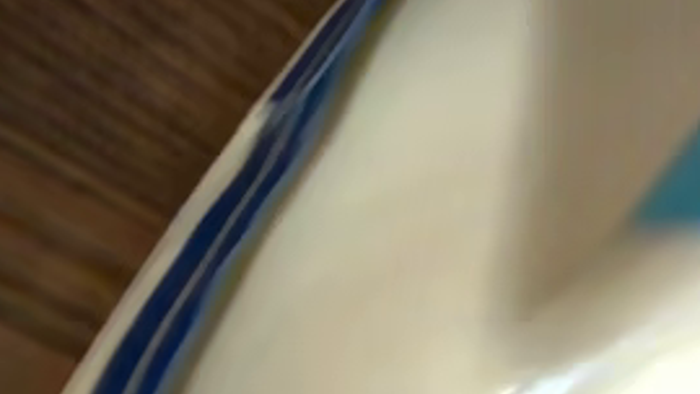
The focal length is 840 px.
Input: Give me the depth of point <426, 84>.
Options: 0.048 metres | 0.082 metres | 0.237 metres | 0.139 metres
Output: 0.082 metres
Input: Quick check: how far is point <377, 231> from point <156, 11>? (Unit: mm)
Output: 29 millimetres
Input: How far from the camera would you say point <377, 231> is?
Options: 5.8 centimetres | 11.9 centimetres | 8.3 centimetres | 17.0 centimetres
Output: 8.3 centimetres
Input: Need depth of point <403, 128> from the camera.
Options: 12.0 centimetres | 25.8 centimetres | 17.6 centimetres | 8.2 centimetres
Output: 8.2 centimetres
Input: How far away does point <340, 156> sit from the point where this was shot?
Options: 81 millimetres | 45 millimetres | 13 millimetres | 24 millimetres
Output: 81 millimetres
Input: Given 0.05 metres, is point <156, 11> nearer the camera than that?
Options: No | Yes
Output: No
